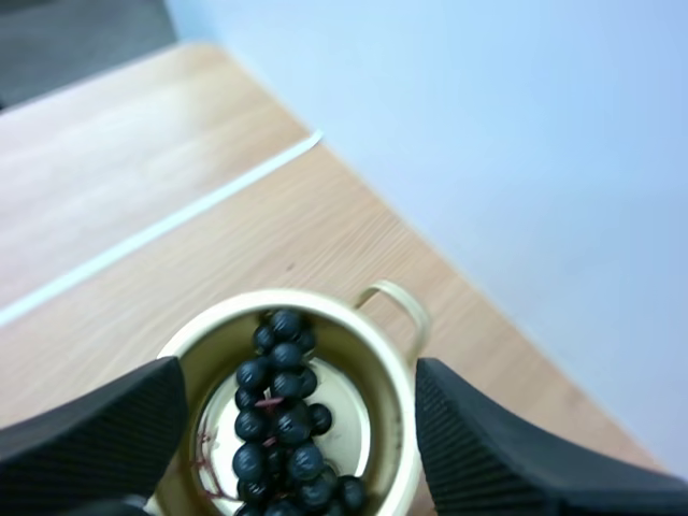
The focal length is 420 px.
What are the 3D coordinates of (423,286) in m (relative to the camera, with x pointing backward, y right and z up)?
(-0.369, 0.067, -0.021)

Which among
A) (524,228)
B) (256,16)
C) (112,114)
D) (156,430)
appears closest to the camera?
(156,430)

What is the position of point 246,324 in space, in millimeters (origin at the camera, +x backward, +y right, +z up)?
(-273, -66, -41)

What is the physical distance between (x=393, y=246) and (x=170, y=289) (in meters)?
0.200

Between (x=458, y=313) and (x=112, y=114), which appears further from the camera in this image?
(x=112, y=114)

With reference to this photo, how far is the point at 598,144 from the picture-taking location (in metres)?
0.212

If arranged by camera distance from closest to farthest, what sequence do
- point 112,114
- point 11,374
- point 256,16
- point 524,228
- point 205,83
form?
1. point 524,228
2. point 11,374
3. point 256,16
4. point 112,114
5. point 205,83

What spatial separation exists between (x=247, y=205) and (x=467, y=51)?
239mm

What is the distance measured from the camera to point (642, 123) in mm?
191

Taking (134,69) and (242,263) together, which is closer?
(242,263)

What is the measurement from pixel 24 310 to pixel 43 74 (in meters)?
1.441

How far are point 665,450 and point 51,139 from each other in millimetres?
603

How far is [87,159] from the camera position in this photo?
41.2cm

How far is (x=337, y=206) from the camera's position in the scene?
40.6 cm

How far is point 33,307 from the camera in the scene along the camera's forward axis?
0.333 metres

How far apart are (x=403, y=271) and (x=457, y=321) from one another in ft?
0.210

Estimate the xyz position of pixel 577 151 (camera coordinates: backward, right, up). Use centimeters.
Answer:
(-22.3, 12.5, 6.0)

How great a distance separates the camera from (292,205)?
15.88 inches

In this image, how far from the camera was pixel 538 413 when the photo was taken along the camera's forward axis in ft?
1.050

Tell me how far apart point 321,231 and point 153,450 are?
30.2 cm

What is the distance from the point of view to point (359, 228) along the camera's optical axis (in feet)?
1.298

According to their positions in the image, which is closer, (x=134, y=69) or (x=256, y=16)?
(x=256, y=16)

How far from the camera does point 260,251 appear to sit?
1.235 ft
